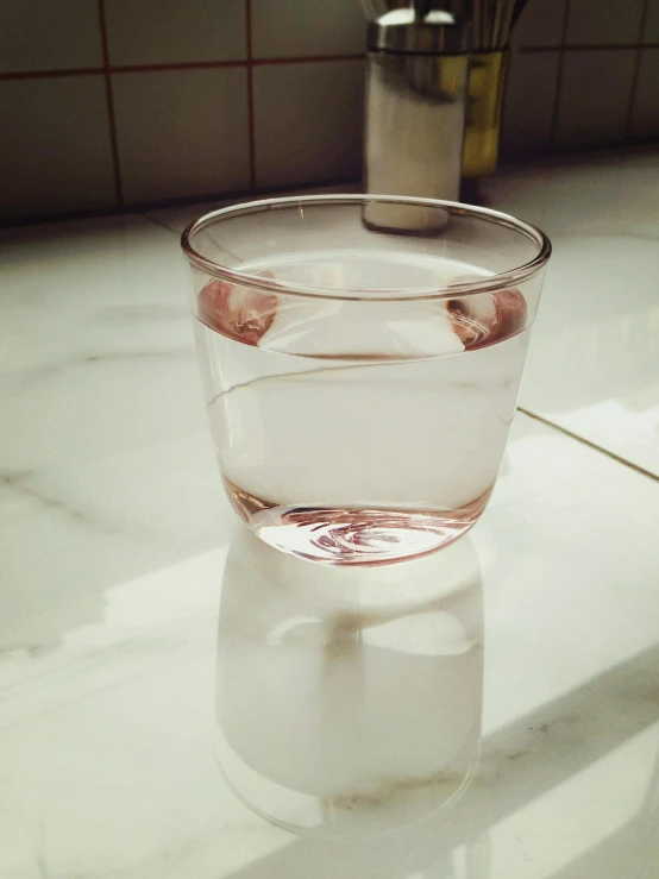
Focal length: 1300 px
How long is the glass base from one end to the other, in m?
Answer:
0.06 m.
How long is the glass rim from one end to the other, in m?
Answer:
0.09 m.
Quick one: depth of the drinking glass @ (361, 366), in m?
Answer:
0.31 m.
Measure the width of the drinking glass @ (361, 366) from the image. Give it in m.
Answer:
0.09 m.
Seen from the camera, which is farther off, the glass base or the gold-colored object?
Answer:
The gold-colored object.
